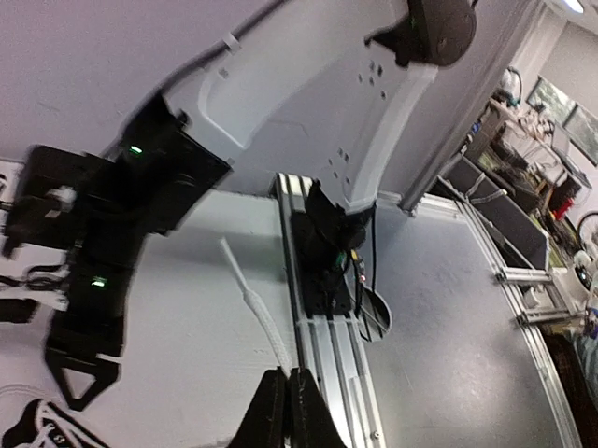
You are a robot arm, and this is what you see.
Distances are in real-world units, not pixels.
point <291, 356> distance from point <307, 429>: 358 millimetres
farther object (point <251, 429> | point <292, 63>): point <292, 63>
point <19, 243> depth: 160 millimetres
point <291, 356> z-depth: 392 millimetres
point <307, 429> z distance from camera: 60 millimetres
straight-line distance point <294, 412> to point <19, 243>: 208 millimetres
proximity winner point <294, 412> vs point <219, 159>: point <294, 412>
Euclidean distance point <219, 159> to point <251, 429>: 171 millimetres
